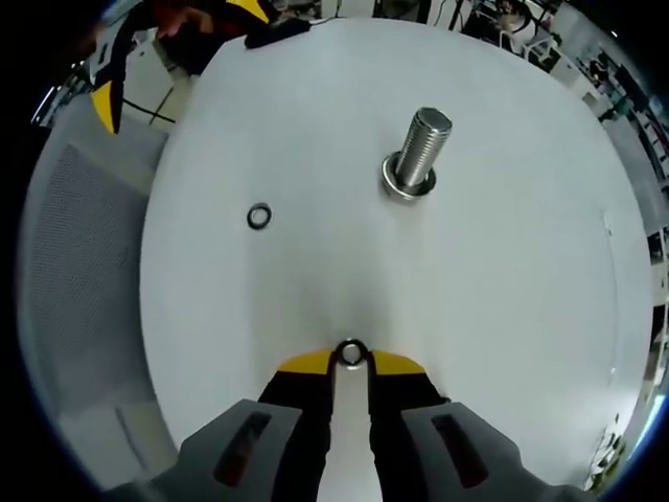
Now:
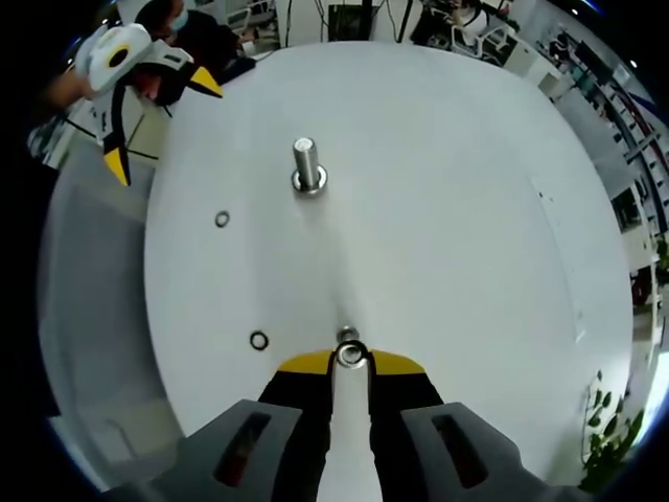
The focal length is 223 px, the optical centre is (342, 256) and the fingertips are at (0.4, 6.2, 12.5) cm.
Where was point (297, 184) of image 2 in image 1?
[390, 180]
